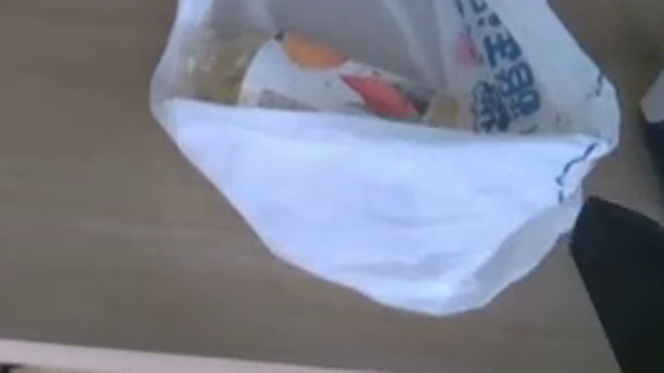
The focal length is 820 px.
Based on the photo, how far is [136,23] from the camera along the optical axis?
1.960 feet

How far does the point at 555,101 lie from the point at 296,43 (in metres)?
0.149

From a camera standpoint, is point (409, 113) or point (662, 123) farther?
point (662, 123)

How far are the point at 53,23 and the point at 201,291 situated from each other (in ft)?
0.812

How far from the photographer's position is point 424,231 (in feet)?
1.417

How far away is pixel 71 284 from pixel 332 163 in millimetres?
160

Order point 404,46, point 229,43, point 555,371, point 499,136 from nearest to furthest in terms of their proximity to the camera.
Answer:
point 499,136, point 555,371, point 229,43, point 404,46

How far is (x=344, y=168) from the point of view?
0.425m

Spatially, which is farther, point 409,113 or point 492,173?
point 409,113

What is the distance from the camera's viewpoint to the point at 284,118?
1.403 ft

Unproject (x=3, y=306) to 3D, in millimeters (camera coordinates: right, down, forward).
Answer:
(-180, 66, 435)

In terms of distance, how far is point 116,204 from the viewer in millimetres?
493

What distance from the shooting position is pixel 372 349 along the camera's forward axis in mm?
458

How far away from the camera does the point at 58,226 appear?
0.475 m

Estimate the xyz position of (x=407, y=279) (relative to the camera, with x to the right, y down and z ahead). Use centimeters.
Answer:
(3.6, 4.9, 44.1)

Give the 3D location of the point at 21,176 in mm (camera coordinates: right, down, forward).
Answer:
(-191, -7, 494)

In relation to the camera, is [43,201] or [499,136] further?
[43,201]

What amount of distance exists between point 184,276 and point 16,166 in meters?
0.132

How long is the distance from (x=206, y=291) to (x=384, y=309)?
0.099 metres

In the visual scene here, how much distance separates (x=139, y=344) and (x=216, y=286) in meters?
0.057

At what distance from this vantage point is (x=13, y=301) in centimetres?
43.8

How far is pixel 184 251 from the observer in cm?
47.9

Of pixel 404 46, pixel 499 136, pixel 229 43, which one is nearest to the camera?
pixel 499 136
